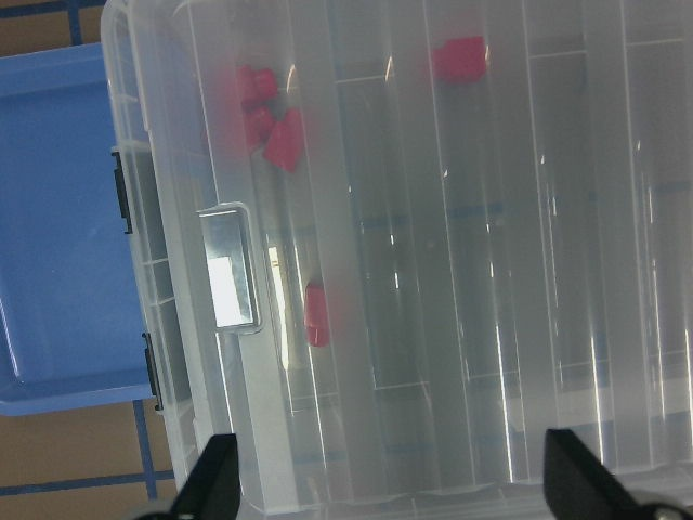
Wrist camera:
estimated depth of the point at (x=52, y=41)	46.4 cm.
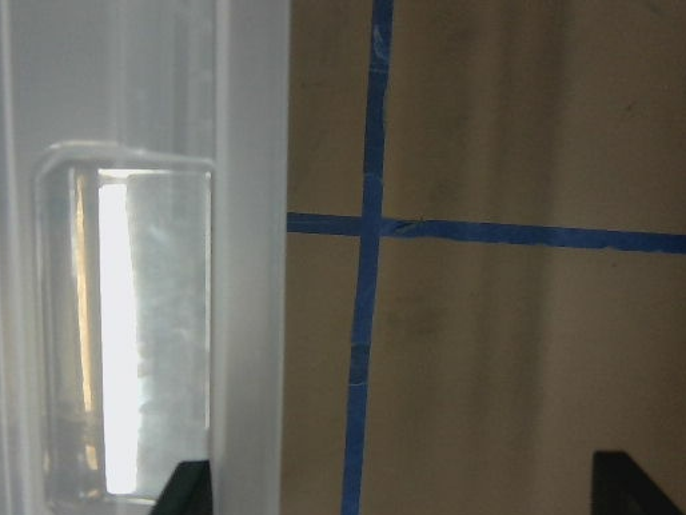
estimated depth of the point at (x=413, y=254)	31.5 cm.
